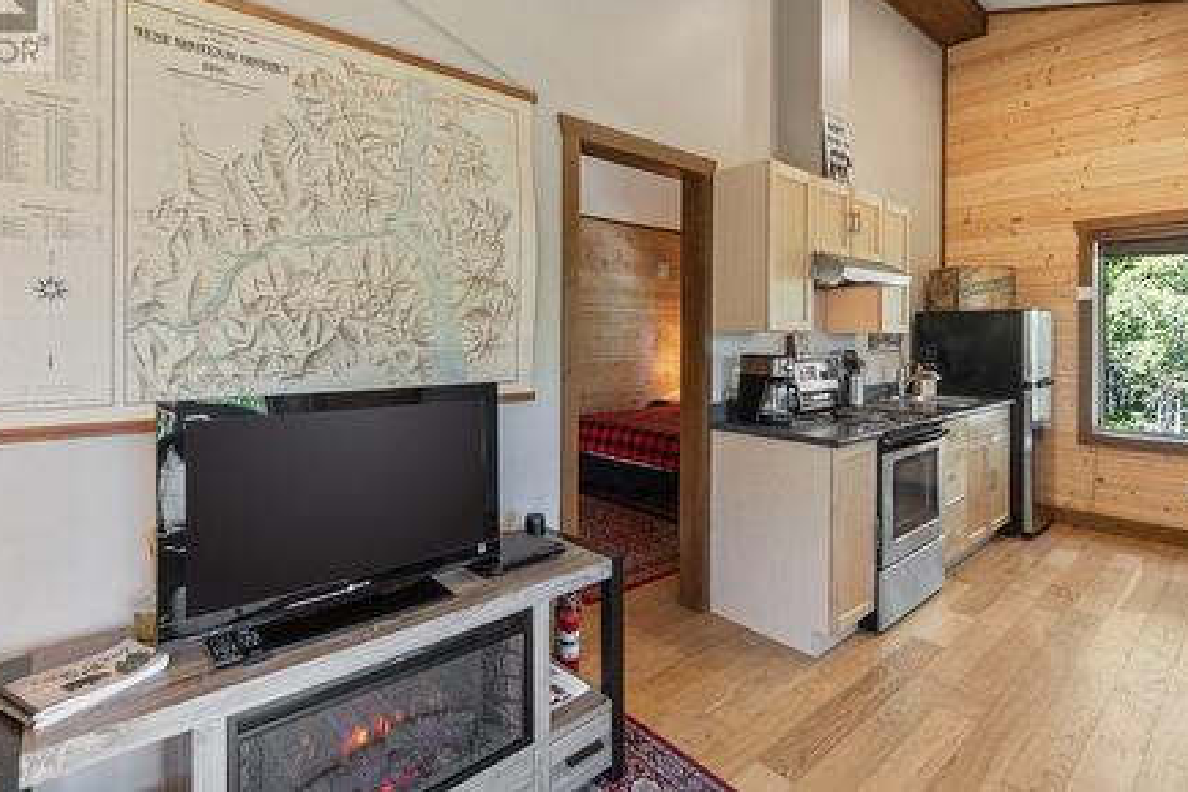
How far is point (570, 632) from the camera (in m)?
2.27
